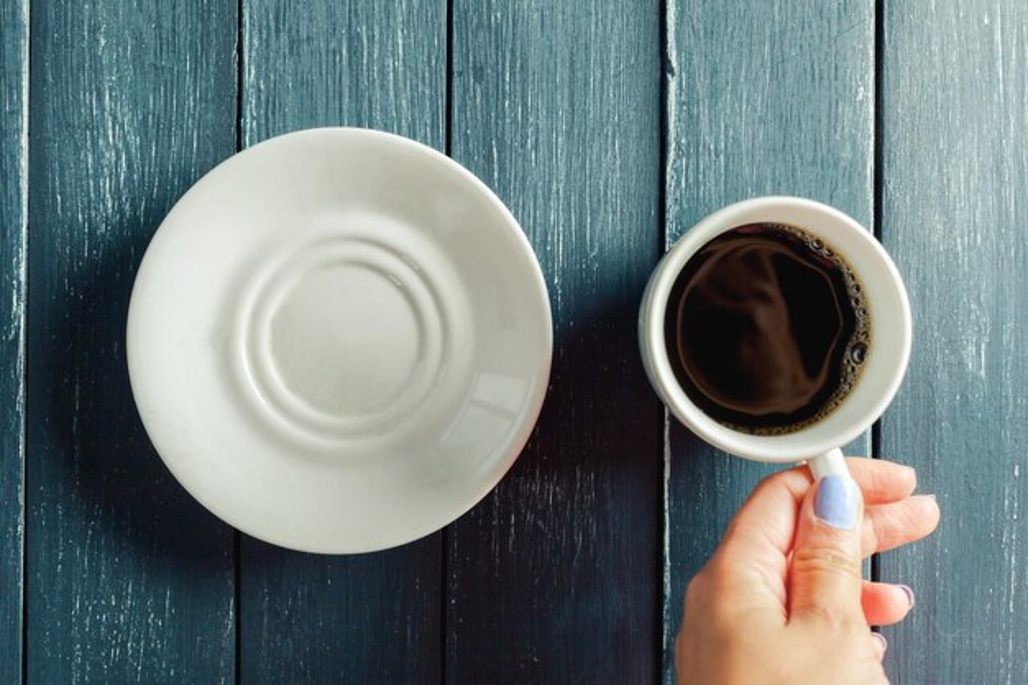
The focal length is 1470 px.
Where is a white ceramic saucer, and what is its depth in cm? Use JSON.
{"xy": [339, 339], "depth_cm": 48.7}
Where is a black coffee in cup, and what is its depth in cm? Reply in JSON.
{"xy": [767, 329], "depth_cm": 48.6}
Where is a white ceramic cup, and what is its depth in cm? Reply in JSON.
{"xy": [879, 345], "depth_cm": 47.0}
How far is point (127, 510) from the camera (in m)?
0.51
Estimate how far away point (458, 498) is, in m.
0.47
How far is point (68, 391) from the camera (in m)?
0.51
